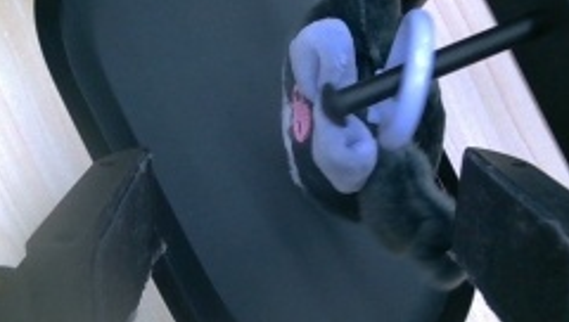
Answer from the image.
**Question:** How much more remote from the camera is the surface at <288, 304> than the rack peg at <446, 60>, in inches?
**Answer:** Approx. 6.7 inches

**Question:** In this picture, how far from the camera is the surface at <477, 107>, in inches?
**Answer:** Approx. 11.1 inches

**Question:** Compared with the surface at <527, 221>, is the surface at <392, 299> closer to the camera?
**Answer:** No

